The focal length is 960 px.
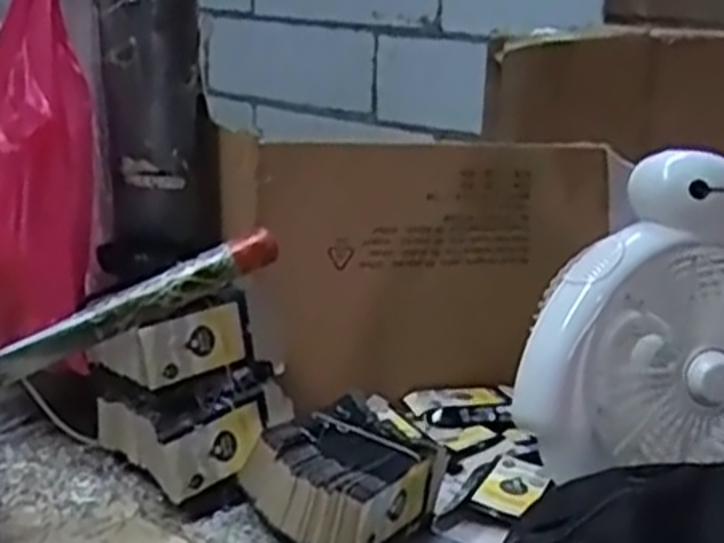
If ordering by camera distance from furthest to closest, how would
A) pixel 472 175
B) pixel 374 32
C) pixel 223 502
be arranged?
pixel 374 32 > pixel 472 175 > pixel 223 502

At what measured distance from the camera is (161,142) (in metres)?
0.803

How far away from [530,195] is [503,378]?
0.178 meters

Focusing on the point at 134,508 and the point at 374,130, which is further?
the point at 374,130

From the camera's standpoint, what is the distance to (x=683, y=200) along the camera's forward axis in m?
0.669

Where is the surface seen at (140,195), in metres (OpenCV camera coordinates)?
(-0.182, -0.063, 0.799)

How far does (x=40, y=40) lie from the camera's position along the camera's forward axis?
2.428 ft

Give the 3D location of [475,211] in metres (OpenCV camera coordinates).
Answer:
(0.105, -0.055, 0.880)

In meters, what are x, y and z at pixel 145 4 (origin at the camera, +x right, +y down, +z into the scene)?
(-0.173, -0.214, 0.777)

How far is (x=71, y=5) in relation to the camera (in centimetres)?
77.5

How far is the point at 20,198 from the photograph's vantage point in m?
0.749

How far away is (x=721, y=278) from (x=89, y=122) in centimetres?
49.4

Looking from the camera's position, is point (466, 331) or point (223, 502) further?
point (466, 331)

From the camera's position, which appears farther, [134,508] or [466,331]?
[466,331]

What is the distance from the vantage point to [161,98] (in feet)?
2.622

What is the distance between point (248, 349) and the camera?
2.463 ft

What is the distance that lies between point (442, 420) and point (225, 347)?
0.225 metres

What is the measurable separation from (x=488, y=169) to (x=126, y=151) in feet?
1.079

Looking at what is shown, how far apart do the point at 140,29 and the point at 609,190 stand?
49.2 centimetres

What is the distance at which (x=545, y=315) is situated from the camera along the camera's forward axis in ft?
2.374

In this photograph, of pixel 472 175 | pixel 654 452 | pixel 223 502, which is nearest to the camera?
pixel 223 502

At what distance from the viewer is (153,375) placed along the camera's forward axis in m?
0.693

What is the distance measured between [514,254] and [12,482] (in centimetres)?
47.7
